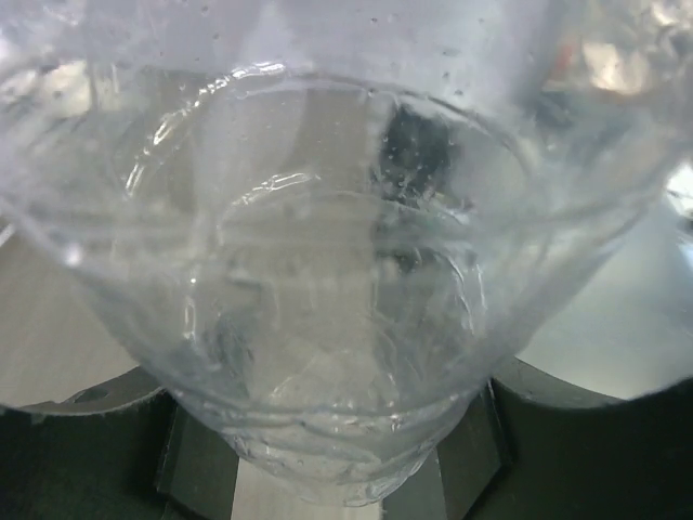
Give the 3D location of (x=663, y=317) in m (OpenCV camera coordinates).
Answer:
(0.359, 0.063, 0.478)

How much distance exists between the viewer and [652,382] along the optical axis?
42.7 cm

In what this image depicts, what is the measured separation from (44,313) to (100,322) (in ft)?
0.176

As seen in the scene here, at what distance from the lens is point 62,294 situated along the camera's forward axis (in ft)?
1.406

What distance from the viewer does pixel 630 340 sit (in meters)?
0.454

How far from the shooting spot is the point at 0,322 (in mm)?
401

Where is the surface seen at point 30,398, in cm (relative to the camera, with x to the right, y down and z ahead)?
(-27.5, 11.8, 36.5)

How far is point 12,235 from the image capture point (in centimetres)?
46.0

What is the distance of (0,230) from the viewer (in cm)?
45.6

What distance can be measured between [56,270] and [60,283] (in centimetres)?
1.8

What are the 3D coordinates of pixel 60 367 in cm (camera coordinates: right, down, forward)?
(-26.3, 9.6, 38.5)

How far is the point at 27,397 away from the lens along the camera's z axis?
1.197ft

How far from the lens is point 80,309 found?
422mm

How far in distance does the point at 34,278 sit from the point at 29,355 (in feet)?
0.291

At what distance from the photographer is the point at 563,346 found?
44.3cm
